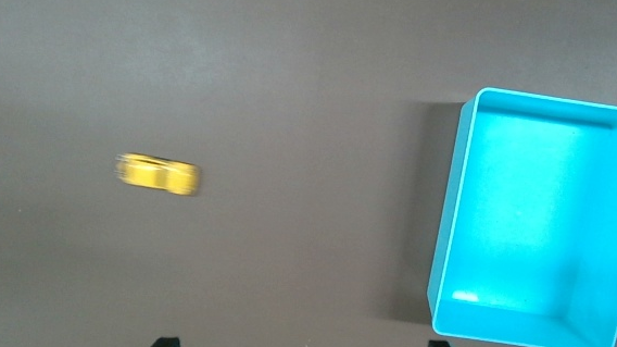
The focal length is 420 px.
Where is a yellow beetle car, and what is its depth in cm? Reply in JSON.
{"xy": [175, 177], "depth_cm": 63.4}
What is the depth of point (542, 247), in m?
0.63
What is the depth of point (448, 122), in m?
0.61
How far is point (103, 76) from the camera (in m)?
0.62
